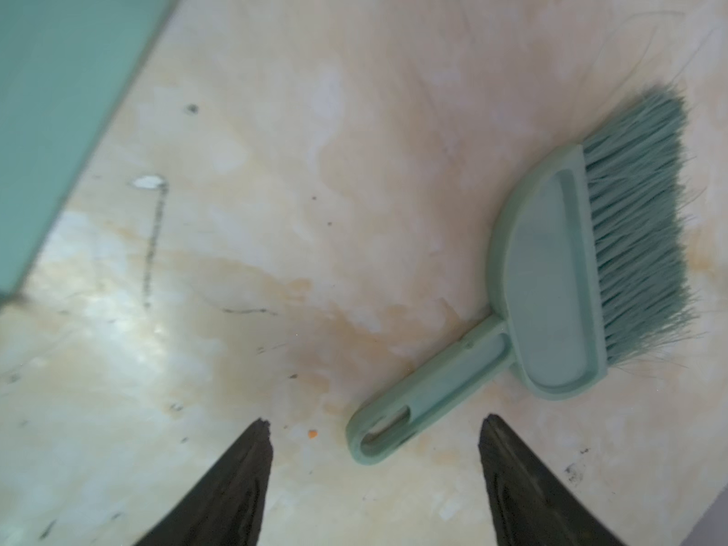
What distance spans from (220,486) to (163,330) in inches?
1.81

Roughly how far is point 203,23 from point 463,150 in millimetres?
86

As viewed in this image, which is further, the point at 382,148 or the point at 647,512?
the point at 647,512

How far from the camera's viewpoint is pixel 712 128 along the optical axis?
15.6 centimetres

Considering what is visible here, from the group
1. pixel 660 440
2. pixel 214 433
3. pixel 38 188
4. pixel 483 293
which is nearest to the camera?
pixel 38 188

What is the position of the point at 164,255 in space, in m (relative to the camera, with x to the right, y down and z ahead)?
(-0.056, -0.005, 0.089)

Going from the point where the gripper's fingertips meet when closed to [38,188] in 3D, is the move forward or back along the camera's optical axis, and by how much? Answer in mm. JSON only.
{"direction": "back", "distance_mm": 21}

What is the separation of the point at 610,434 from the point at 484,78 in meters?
0.230

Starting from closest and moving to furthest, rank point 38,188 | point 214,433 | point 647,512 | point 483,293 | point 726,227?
point 38,188 → point 214,433 → point 483,293 → point 726,227 → point 647,512

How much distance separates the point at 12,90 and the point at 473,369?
166mm

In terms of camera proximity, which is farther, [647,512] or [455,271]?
[647,512]

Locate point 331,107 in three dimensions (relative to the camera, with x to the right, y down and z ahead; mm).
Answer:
(-10, -48, 92)

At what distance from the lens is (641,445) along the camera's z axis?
22.6 centimetres

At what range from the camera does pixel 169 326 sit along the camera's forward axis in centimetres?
9.4

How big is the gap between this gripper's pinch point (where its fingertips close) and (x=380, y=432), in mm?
41

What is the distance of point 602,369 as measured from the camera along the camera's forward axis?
170 millimetres

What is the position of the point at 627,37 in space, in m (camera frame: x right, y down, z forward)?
(0.112, -0.093, 0.121)

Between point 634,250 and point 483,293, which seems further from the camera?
point 634,250

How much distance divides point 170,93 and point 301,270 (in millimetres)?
57

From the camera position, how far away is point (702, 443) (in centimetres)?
26.7

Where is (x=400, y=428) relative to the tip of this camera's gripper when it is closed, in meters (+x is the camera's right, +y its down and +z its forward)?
(0.013, 0.016, 0.038)

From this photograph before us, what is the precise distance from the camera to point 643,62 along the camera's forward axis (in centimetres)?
12.8

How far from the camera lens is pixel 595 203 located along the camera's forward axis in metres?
0.133

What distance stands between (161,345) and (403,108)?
103mm

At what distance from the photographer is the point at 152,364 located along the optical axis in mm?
96

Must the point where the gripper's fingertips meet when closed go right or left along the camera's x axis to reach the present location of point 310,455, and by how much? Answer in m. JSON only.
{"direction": "left", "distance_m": 0.023}

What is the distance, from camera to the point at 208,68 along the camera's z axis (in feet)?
0.261
